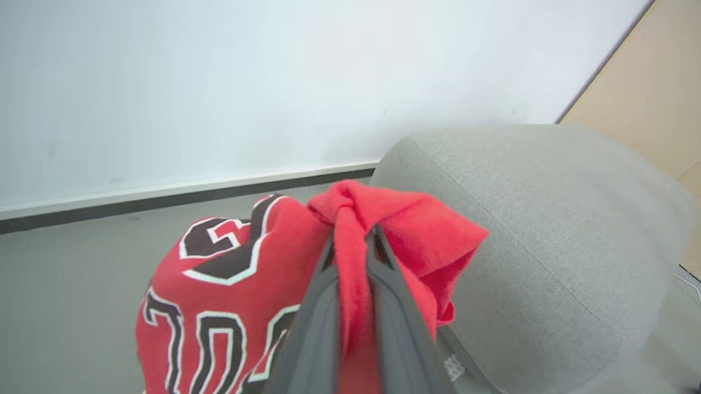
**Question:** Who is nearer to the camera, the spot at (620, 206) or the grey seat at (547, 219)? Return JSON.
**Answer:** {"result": "grey seat at (547, 219)"}

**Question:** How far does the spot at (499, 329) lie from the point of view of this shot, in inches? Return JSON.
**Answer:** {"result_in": 17.3}

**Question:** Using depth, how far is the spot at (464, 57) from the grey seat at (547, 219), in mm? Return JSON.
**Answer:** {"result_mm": 597}

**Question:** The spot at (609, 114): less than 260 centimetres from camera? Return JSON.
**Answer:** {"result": true}

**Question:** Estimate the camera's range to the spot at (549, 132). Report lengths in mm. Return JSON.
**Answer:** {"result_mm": 729}

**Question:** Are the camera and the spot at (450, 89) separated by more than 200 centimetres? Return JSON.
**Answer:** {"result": false}

